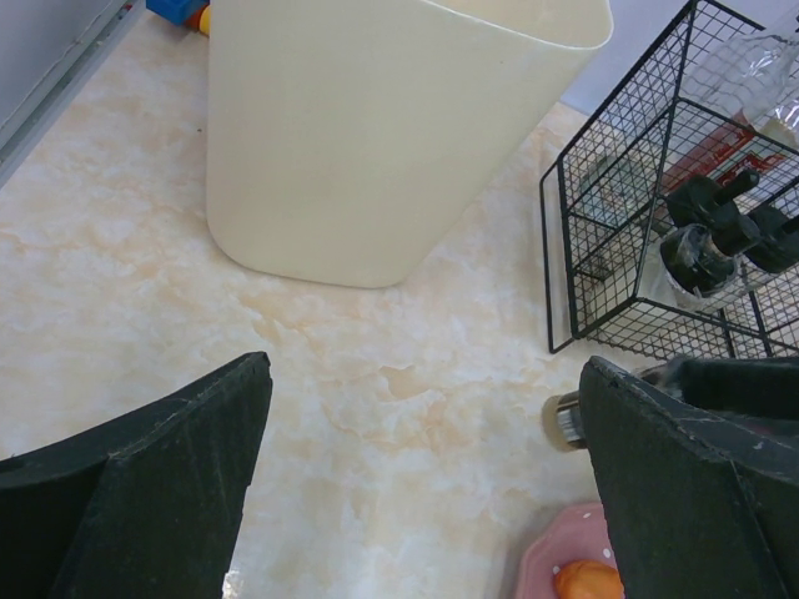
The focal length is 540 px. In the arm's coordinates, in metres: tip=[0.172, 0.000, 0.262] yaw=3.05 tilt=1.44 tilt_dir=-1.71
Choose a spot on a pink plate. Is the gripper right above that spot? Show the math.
Pink plate: pixel (574, 539)
Going straight down, the gripper lands at: (275, 521)
Offset right in the image: about 0.226 m
Offset up in the image: about 0.000 m
Image right, in the arm's axes = (cos(yaw), sin(yaw)) = (cos(3.05), sin(3.05)) = (-0.996, 0.091)
Image up, in the arm's axes = (-sin(yaw), cos(yaw)) = (-0.091, -0.996)
Move = offset right * image right + offset up * image up = 0.226 * (-0.996, 0.091) + 0.000 * (-0.091, -0.996) = (-0.225, 0.021) m
Goal = tip + move = (0.172, 0.000) + (-0.225, 0.021) = (-0.053, 0.021) m
Distance to move = sqrt((-0.225)^2 + 0.021^2) = 0.226 m
Lined up (within 0.02 m)? 0.226 >= 0.02, so no
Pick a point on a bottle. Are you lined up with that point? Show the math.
Bottle: pixel (735, 81)
Going straight down, the gripper lands at: (275, 521)
Offset right in the image: about 0.284 m
Offset up in the image: about 0.314 m
Image right, in the arm's axes = (cos(yaw), sin(yaw)) = (cos(3.05), sin(3.05)) = (-0.996, 0.091)
Image up, in the arm's axes = (-sin(yaw), cos(yaw)) = (-0.091, -0.996)
Move = offset right * image right + offset up * image up = 0.284 * (-0.996, 0.091) + 0.314 * (-0.091, -0.996) = (-0.311, -0.287) m
Goal = tip + move = (0.172, 0.000) + (-0.311, -0.287) = (-0.139, -0.287) m
Distance to move = sqrt((-0.311)^2 + (-0.287)^2) = 0.423 m
Lined up (within 0.02 m)? 0.423 >= 0.02, so no
